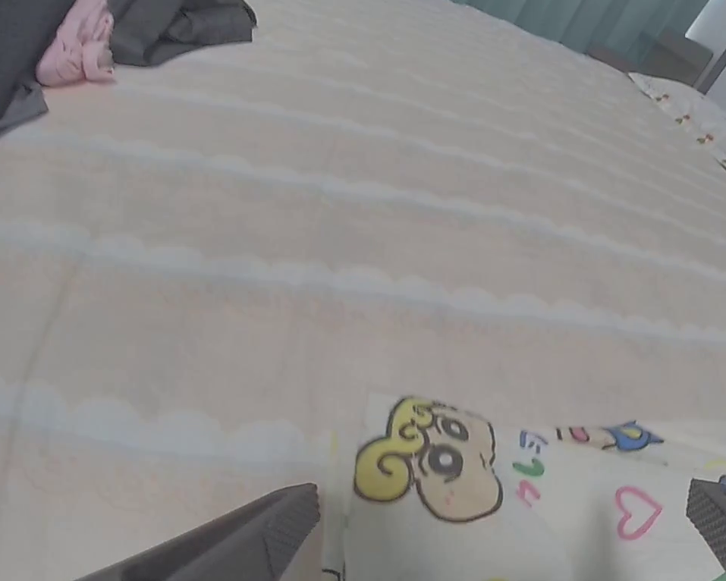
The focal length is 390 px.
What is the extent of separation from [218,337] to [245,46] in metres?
0.333

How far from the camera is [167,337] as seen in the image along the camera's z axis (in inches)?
6.03

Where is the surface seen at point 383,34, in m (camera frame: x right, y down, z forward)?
(0.008, -0.349, 0.494)

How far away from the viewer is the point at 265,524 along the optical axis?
7.7 cm

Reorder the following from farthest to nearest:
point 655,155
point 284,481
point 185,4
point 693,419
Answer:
point 655,155, point 185,4, point 693,419, point 284,481

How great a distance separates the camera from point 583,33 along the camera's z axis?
1.245m

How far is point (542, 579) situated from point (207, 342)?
14.1cm

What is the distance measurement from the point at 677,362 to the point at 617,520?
14.1 centimetres

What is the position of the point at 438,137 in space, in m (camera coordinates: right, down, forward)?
(0.056, -0.124, 0.305)

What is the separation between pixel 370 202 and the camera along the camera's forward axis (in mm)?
230

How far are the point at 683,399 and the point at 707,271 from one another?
18.5 centimetres

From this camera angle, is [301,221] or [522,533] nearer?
[522,533]

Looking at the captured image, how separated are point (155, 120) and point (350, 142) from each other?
0.433 ft

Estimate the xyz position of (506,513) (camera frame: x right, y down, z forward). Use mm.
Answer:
(37, 65, 99)

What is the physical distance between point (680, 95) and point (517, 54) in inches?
21.15

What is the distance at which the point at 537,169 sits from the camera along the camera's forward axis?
30.8 centimetres

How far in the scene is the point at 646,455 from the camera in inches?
4.84

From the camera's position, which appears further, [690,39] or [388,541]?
[690,39]

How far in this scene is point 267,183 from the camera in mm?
224

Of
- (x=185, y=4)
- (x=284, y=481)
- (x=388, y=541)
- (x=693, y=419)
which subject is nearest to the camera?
(x=388, y=541)

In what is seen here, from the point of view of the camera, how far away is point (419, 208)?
23.4 cm

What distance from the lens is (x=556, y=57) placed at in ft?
2.628
